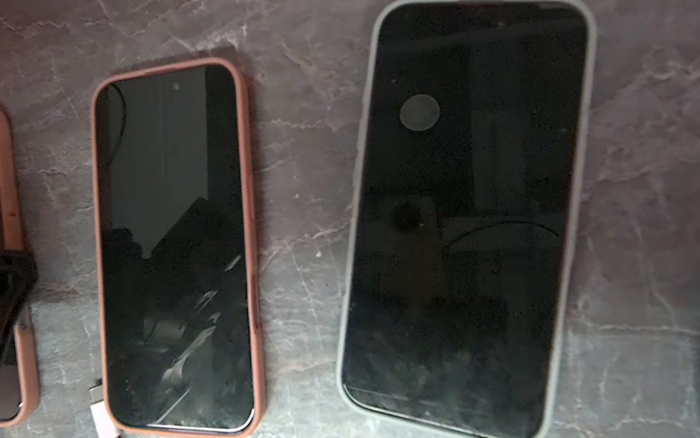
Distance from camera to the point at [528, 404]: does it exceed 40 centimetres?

No.

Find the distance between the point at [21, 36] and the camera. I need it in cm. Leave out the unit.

22.8

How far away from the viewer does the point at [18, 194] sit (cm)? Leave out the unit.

22.5

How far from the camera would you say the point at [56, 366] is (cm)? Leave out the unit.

22.1

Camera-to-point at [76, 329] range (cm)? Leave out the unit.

22.1

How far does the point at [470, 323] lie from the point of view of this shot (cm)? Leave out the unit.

19.9

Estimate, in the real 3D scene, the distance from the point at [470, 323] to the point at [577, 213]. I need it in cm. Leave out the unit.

5.0

